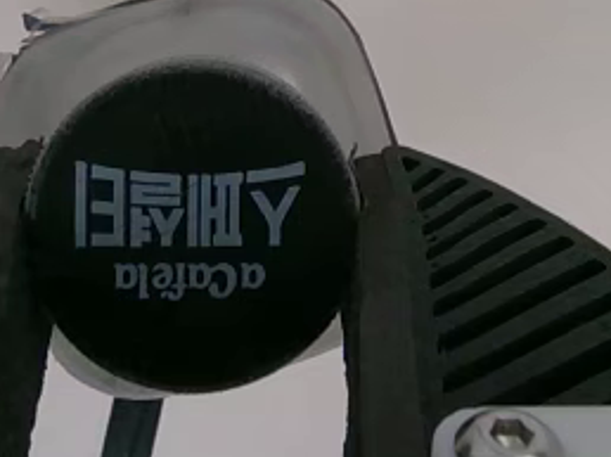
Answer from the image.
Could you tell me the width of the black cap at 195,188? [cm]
3.7 cm.
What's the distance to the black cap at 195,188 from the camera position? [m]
0.104 m.
